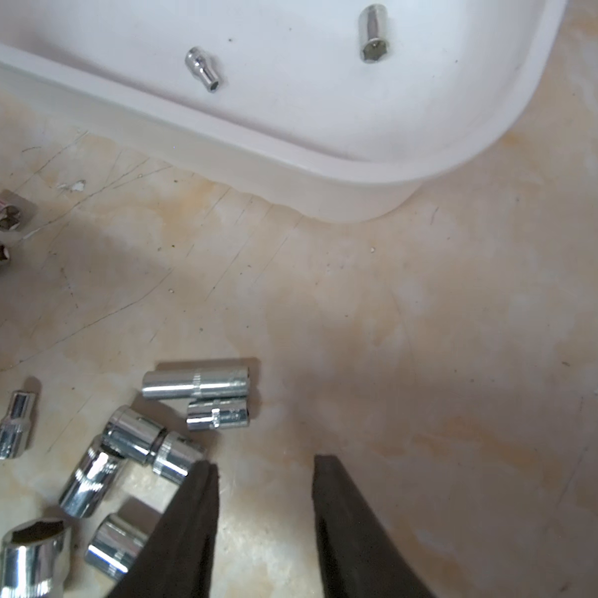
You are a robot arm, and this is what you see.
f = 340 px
The gripper's remaining advance to be level with the sockets at (195,385) is five centimetres.
With respect to the fingers, the sockets at (195,385) is located on the left.
